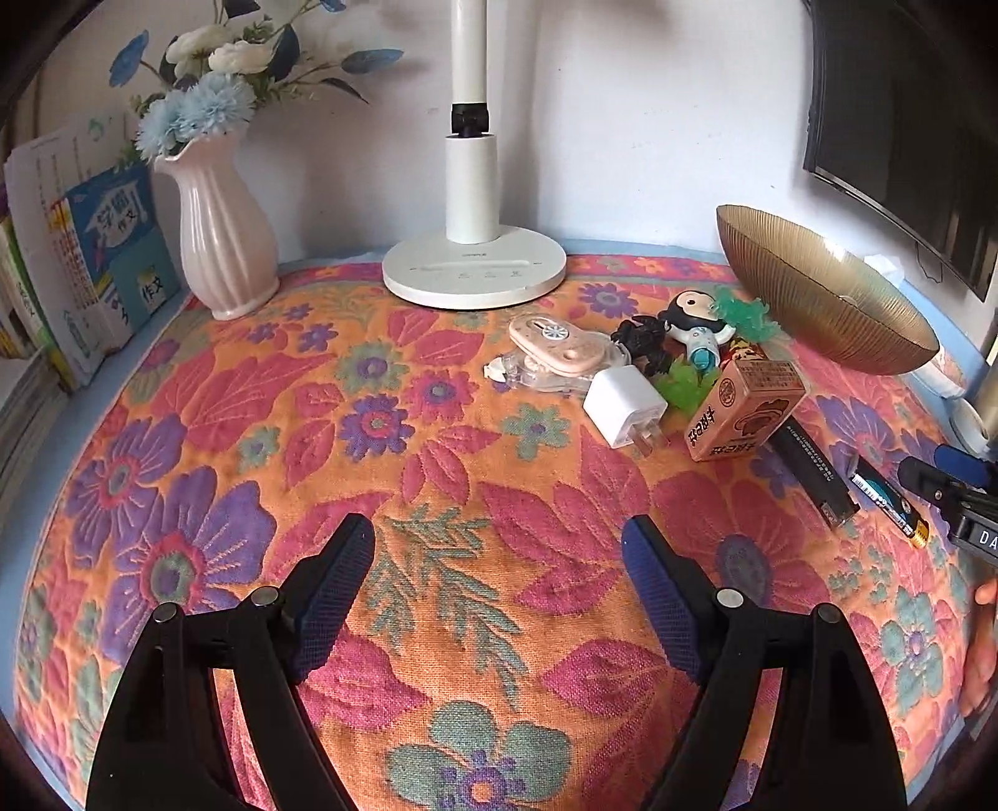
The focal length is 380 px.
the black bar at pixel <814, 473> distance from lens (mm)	147
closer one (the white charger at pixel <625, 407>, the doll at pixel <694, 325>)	white charger
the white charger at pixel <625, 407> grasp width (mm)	34
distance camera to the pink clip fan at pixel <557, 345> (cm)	19
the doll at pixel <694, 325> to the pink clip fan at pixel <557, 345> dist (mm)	104
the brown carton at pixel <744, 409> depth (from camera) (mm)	134
